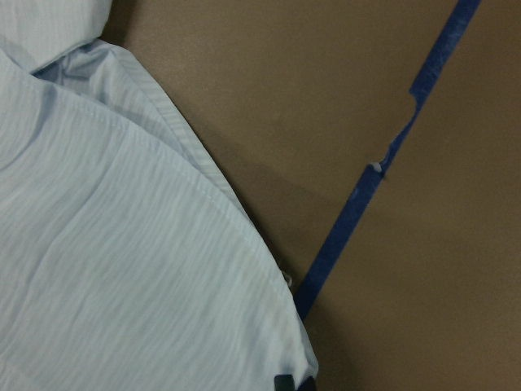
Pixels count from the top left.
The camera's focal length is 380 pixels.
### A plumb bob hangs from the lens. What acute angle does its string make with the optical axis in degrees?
~9 deg.

